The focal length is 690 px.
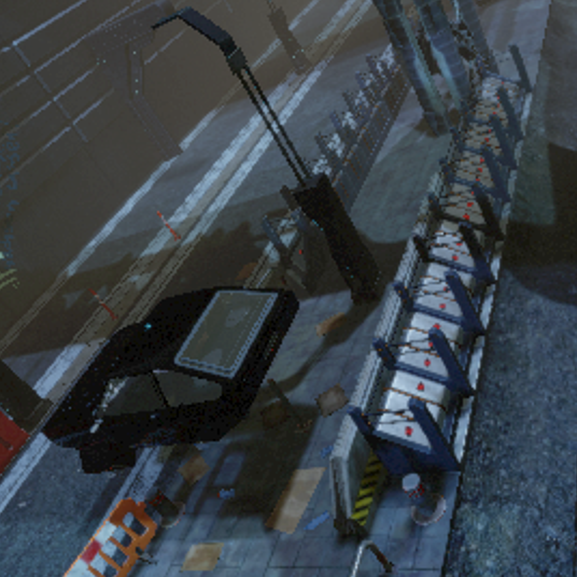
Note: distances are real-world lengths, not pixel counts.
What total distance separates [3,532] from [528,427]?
919cm

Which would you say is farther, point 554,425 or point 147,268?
point 147,268

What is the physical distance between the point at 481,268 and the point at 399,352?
7.33 feet

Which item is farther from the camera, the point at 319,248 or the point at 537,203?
the point at 319,248

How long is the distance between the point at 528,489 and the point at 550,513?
0.40 metres

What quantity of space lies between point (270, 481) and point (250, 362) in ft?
6.94

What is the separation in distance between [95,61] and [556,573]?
22.6 metres

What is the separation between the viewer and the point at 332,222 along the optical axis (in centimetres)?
1149

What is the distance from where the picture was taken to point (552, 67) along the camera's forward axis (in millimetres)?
17247

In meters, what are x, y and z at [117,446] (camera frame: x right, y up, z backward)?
(-2.40, -2.29, -10.44)

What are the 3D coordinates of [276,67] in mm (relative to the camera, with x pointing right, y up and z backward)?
(-335, 9594, -30091)

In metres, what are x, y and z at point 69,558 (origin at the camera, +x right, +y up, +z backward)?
(-3.28, -4.16, -11.21)

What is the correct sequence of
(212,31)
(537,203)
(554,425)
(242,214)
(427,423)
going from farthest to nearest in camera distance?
(242,214)
(537,203)
(212,31)
(554,425)
(427,423)

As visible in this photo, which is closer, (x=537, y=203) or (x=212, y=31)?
(x=212, y=31)

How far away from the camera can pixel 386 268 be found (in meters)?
13.0

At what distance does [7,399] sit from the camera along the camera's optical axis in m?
14.8

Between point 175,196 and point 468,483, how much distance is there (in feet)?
53.6

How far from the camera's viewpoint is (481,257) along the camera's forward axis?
10630mm

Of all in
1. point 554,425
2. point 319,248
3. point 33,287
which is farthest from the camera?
point 33,287

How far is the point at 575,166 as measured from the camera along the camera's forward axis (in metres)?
14.1

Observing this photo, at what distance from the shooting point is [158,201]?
23318 mm

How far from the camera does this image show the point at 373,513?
8.63 metres

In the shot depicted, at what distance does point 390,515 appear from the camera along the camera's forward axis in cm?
853
